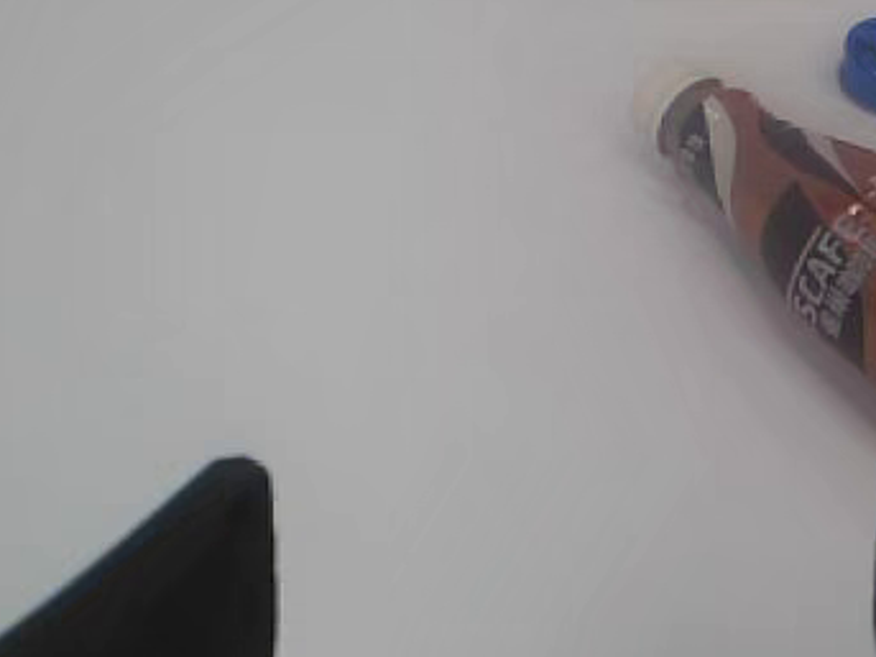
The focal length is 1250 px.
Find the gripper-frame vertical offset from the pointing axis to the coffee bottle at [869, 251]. 70 mm down
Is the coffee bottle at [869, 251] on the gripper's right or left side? right
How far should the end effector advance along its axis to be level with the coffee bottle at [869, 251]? approximately 237 mm
